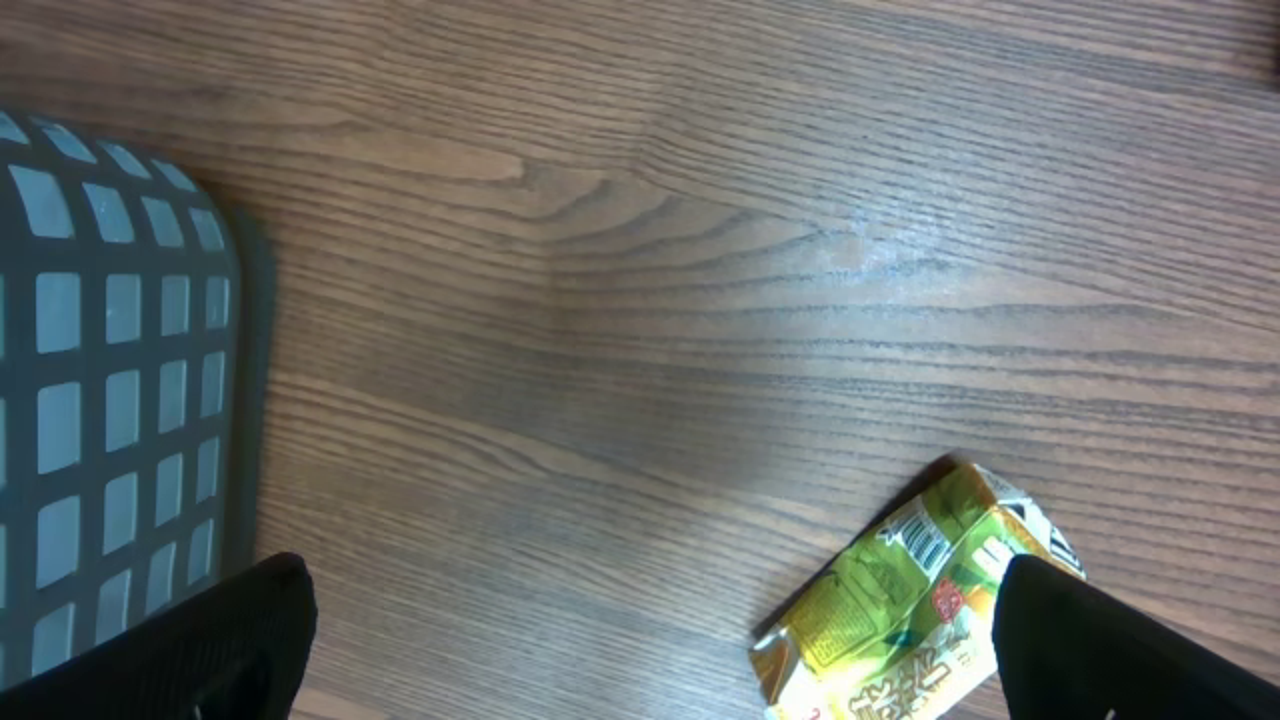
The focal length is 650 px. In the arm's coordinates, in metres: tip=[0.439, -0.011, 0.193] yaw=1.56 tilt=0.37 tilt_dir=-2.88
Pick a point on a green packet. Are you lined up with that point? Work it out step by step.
Green packet: pixel (873, 653)
Where the gripper would land: (684, 391)
Offset right in the picture ≈ 0.078 m
Offset up in the picture ≈ -0.096 m
Picture right, in the arm's axes = (cos(yaw), sin(yaw)) = (cos(1.56), sin(1.56)) = (0.011, 1.000)
Picture up, in the arm's axes = (-sin(yaw), cos(yaw)) = (-1.000, 0.011)
Move = offset right × picture right + offset up × picture up = 0.078 × (0.011, 1.000) + (-0.096) × (-1.000, 0.011) = (0.097, 0.077) m
Target = tip + move = (0.439, -0.011) + (0.097, 0.077) = (0.536, 0.066) m
Length of the move = √(0.097² + 0.077²) = 0.124 m
Lined up (within 0.02 m)? 0.124 ≥ 0.02, so no
